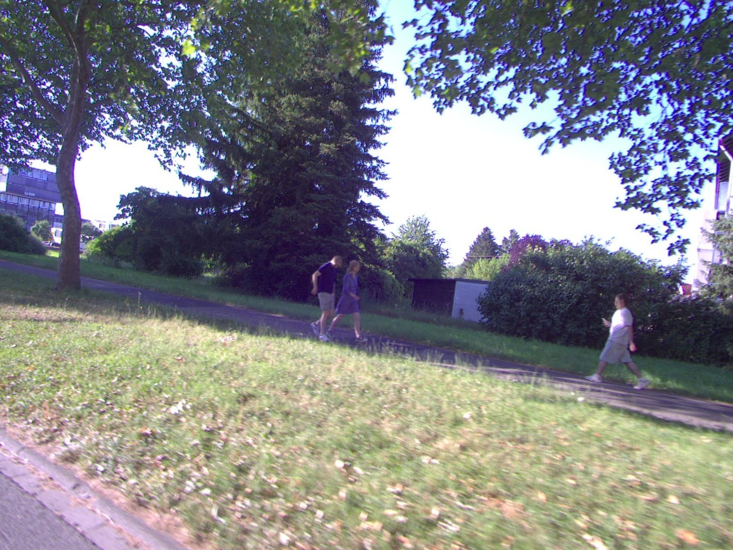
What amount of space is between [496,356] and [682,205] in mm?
4620

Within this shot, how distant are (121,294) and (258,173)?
12.8m

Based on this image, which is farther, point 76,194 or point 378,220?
point 378,220

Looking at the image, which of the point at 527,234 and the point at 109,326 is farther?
the point at 527,234

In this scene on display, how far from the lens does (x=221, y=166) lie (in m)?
25.9

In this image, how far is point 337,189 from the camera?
79.7 feet

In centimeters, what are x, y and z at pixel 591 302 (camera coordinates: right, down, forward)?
(918, 106, 1847)

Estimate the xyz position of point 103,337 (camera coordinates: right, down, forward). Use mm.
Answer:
(-4125, 944, 7046)

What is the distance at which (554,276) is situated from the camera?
63.9ft

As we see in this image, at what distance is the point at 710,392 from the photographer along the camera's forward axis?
340 inches

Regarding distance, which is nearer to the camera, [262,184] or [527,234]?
[262,184]

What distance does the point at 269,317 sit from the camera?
13.0m

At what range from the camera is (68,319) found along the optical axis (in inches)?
330

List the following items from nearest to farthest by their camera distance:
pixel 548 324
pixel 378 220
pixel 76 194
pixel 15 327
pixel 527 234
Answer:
pixel 15 327 < pixel 76 194 < pixel 548 324 < pixel 378 220 < pixel 527 234

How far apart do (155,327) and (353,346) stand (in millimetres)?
3849

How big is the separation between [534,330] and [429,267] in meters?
27.1

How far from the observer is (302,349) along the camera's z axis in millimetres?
8122

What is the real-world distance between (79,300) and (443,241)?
44.7 m

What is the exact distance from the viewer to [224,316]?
39.4 ft

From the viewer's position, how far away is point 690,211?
868 centimetres

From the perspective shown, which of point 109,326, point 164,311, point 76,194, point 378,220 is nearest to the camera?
point 109,326

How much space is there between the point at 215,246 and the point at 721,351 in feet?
76.0

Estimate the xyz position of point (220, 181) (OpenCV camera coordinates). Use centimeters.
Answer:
(-924, -565, 2865)
